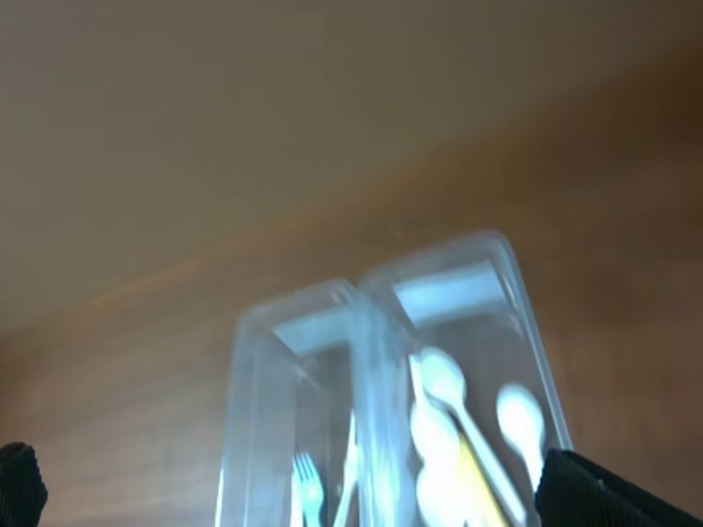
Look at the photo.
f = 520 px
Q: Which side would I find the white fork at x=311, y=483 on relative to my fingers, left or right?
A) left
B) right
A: B
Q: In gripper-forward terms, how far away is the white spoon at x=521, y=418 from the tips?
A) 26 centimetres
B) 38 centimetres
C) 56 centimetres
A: A
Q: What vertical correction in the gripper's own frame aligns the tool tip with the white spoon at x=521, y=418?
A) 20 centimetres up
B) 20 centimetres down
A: B
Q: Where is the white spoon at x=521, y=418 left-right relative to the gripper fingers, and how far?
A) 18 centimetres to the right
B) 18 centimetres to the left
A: A
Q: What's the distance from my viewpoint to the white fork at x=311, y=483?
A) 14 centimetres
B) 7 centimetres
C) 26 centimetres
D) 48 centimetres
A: D
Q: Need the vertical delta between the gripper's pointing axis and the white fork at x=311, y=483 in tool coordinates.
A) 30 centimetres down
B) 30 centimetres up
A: A
